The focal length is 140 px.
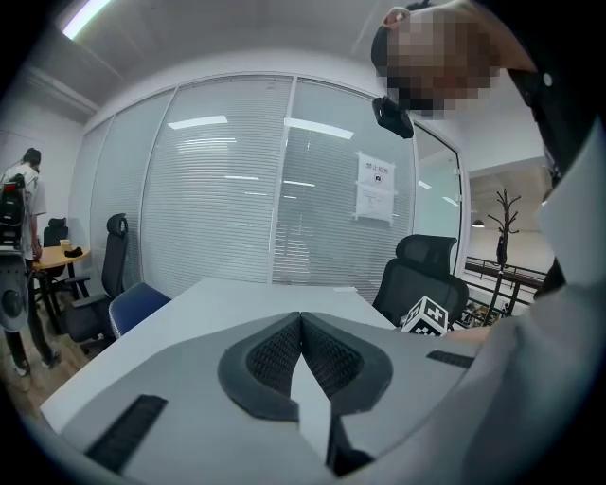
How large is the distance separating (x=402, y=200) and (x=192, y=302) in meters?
1.486

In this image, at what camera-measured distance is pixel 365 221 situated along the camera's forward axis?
3.029 ft

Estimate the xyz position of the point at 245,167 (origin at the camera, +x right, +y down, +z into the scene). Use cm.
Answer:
(-34.1, -48.7, 81.2)

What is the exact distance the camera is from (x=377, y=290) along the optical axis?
99.5 cm

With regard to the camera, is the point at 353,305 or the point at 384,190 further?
the point at 384,190

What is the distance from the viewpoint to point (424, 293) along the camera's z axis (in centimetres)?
49.6

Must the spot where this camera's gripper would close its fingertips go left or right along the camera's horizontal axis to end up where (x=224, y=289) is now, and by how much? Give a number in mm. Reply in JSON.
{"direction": "left", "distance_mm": 437}

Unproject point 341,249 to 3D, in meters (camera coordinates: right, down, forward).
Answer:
(0.278, 0.039, 0.930)

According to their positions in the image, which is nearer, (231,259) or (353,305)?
(353,305)

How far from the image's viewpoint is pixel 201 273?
0.862m

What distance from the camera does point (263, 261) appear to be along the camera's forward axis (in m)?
0.893

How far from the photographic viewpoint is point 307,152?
2.737 feet

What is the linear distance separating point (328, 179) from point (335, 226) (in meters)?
0.313

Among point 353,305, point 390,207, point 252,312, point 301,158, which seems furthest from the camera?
point 390,207

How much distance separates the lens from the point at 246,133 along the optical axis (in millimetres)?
781

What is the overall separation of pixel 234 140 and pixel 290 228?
0.708 m

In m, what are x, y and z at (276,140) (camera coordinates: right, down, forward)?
(-0.153, -0.673, 0.808)

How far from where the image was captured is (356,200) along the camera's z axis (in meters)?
0.900

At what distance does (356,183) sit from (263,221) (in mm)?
664

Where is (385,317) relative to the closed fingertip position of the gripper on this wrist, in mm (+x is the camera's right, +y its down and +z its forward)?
(453, 343, 536)

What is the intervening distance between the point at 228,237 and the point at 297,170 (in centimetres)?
60.7

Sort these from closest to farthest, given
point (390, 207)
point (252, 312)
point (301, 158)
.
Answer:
point (252, 312)
point (301, 158)
point (390, 207)

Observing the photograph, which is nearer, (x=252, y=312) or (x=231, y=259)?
(x=252, y=312)

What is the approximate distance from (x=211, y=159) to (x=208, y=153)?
0.053 metres

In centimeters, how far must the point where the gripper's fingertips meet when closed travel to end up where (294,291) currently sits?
76.4

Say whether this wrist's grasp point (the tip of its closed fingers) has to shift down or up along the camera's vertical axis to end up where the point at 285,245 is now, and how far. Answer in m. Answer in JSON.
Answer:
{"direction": "up", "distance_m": 0.040}

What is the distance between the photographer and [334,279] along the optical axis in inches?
37.38
